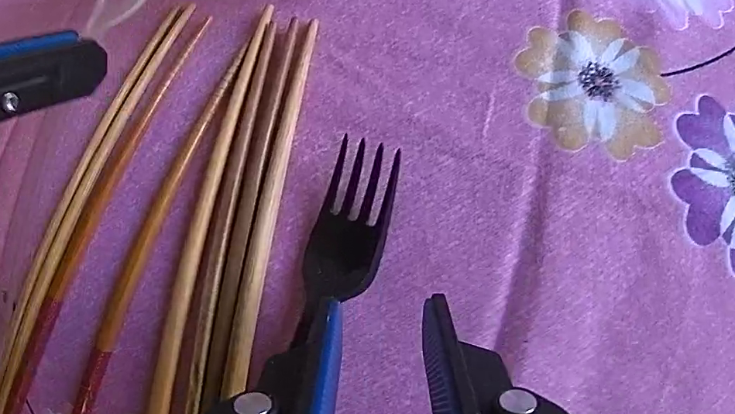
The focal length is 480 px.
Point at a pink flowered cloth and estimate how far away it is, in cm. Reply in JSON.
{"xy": [620, 81], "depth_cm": 16.3}
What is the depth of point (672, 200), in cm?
14.7
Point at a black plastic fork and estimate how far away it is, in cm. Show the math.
Location: (345, 245)
Edge pixels: (309, 236), (381, 255)
Size in pixels = sqrt((381 - 309)^2 + (255 - 236)^2) = 74 px
Physical size ≈ 2.6 cm
Depth = focal length * physical size / size in pixels = 480 * 2.6 / 74 = 16.9 cm
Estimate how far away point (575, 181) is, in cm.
15.5
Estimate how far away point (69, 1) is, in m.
0.238
